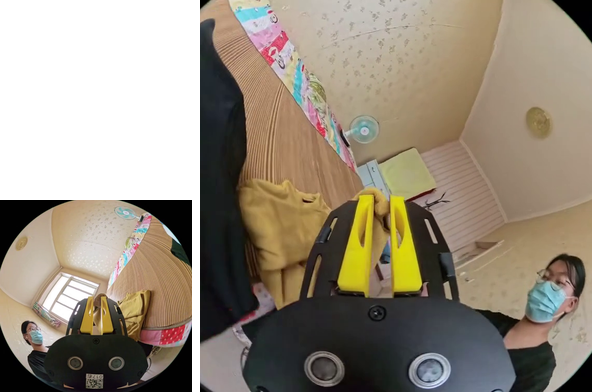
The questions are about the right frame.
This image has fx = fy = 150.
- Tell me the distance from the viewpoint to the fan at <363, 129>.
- roughly 1.76 metres
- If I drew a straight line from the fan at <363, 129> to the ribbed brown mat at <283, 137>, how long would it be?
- roughly 1.45 metres
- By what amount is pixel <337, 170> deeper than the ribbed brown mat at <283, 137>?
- roughly 0.61 metres
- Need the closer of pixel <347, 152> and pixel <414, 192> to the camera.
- pixel <347, 152>
